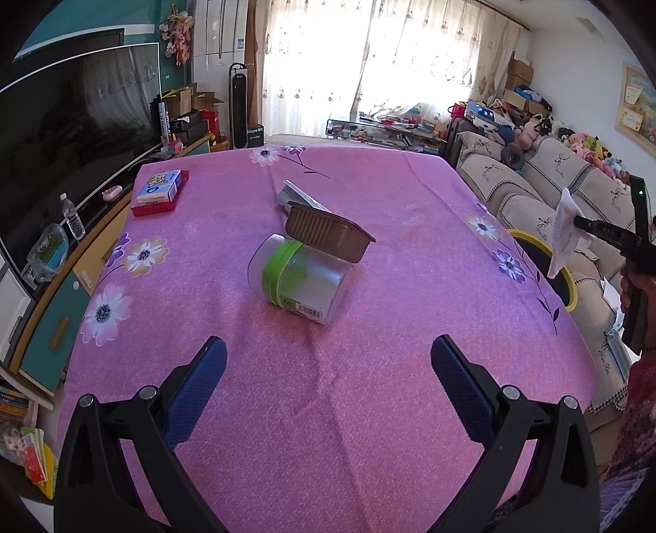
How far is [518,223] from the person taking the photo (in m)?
1.18

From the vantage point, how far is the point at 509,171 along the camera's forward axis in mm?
1460

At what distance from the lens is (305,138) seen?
2194mm

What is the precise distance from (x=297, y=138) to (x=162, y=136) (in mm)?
1269

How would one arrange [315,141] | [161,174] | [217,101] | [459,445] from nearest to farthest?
[459,445] < [161,174] < [217,101] < [315,141]

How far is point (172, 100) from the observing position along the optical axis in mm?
1271

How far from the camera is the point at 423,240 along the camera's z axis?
300 millimetres

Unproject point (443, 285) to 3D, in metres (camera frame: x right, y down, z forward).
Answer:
(0.126, 0.016, 0.248)

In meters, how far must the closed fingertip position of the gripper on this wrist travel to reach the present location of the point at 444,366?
0.06

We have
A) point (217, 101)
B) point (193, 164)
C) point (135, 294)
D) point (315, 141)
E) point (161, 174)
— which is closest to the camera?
point (135, 294)

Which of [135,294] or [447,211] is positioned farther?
[447,211]

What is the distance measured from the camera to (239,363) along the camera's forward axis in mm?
170

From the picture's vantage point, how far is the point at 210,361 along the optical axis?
0.09 meters

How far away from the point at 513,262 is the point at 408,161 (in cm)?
28.2

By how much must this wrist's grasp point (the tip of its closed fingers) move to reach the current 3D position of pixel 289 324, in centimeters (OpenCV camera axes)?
(-2.9, 0.9, 7.1)

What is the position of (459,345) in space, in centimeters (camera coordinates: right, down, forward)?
(12.1, 6.8, 19.8)

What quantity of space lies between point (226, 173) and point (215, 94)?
216.7 cm

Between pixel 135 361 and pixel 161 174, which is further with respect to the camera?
pixel 161 174

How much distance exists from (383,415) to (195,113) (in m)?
2.20

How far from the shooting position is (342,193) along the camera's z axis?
358mm

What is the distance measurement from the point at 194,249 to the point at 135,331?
0.11 m

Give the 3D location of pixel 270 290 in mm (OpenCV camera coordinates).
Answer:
(-42, 16, 188)

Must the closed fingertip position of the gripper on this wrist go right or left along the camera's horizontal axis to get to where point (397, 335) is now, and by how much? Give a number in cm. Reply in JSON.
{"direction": "right", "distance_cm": 6.0}

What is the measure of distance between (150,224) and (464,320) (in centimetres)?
38.9

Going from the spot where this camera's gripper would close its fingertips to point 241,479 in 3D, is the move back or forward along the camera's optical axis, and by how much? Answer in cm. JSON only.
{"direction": "back", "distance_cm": 1.9}

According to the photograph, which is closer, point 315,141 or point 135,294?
point 135,294

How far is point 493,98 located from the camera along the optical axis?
1.88m
